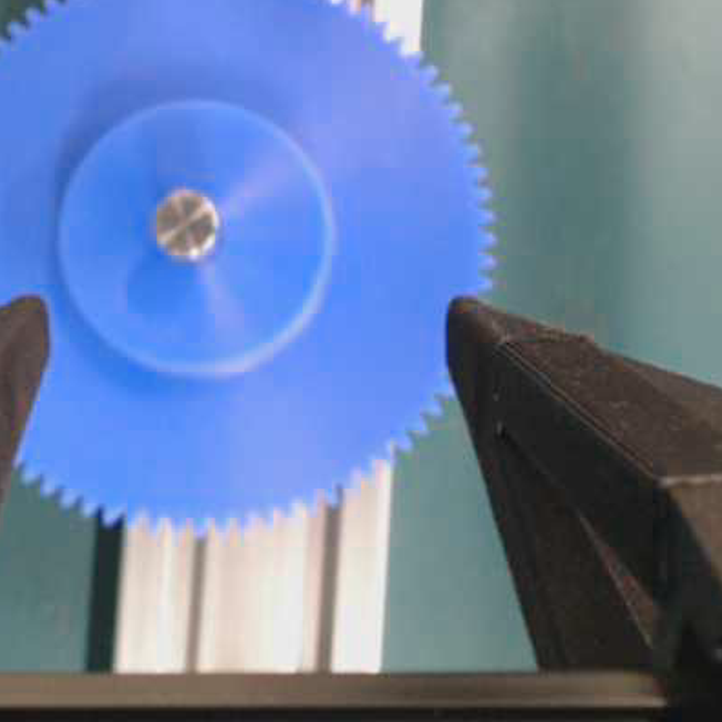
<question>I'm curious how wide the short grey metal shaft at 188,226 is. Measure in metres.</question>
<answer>0.010</answer>
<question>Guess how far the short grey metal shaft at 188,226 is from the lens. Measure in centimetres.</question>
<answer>20.2</answer>
